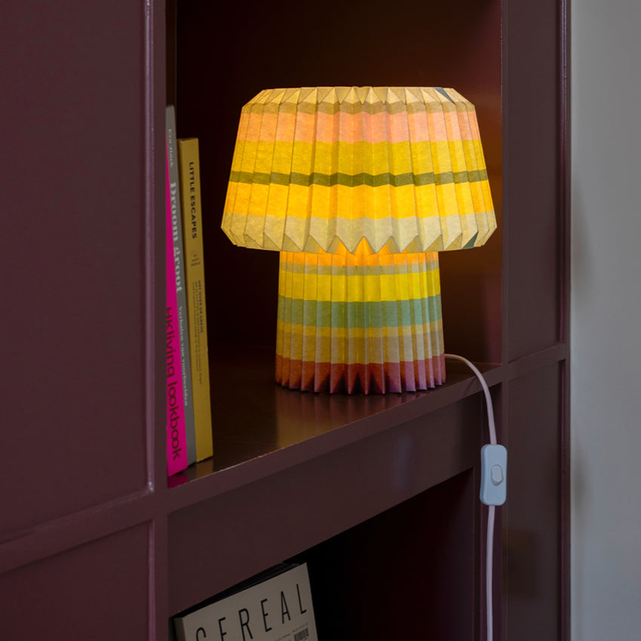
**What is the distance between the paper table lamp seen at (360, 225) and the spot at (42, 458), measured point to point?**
41.8 centimetres

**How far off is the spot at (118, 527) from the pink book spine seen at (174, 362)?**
13.8 centimetres

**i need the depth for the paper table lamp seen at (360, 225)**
112.7 centimetres

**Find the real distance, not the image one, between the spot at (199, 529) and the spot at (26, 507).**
17.1 centimetres

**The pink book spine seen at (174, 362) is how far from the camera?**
93.6 centimetres

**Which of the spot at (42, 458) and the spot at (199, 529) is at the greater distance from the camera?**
the spot at (199, 529)

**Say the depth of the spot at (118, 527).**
85.1 centimetres

